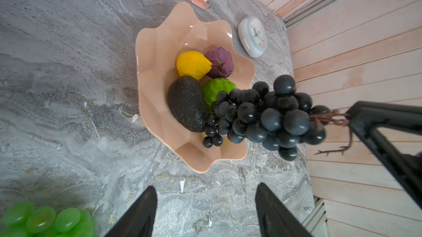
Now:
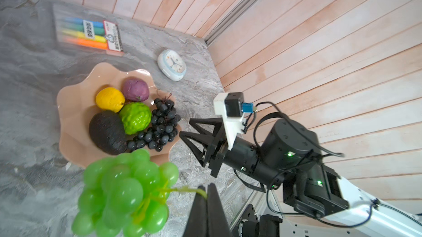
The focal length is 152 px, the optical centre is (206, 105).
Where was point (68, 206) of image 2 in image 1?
[127, 166]
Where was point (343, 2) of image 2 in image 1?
out of view
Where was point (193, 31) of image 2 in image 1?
[276, 6]
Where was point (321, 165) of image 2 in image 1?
out of view
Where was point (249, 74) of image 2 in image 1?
[336, 73]
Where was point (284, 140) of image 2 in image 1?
moved
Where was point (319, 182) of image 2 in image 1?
out of view
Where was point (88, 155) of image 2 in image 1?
[159, 112]
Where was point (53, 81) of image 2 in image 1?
[136, 15]
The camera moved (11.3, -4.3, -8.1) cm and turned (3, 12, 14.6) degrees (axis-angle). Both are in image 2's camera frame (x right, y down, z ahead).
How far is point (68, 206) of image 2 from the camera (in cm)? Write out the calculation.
Match in image 1: (127, 166)
Lens distortion: small, but non-square pixels can throw off triangulation
Estimated depth ≈ 26.6 cm
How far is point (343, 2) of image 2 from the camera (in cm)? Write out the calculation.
Match in image 1: out of view, so can't triangulate
Estimated depth ≈ 52.9 cm
